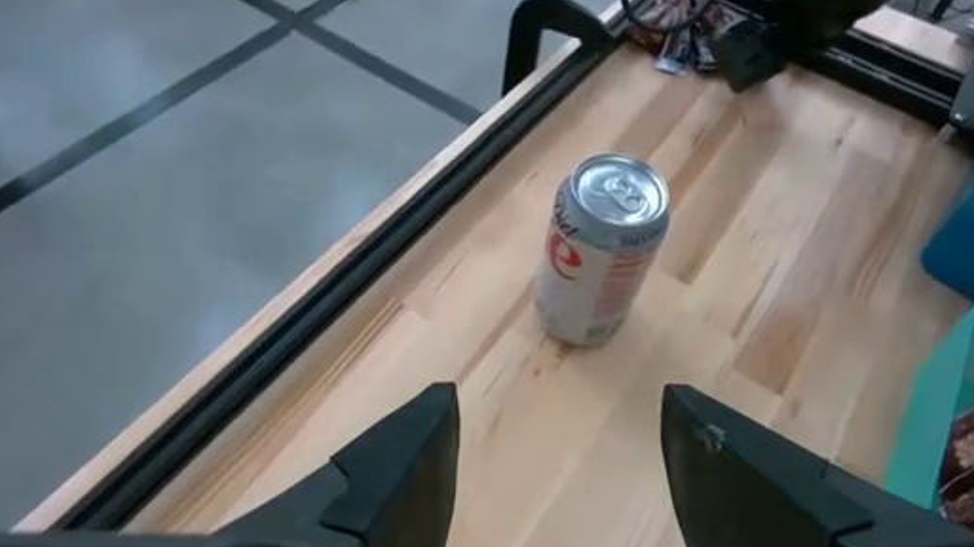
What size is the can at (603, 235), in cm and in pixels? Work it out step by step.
Real size ≈ 12.4 cm
Endpoints: (569, 340), (629, 158)
Size in the image = √((629 − 569)² + (340 − 158)²) = 192 px
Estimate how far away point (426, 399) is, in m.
0.10
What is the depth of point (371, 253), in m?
0.44
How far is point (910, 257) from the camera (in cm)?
49.7
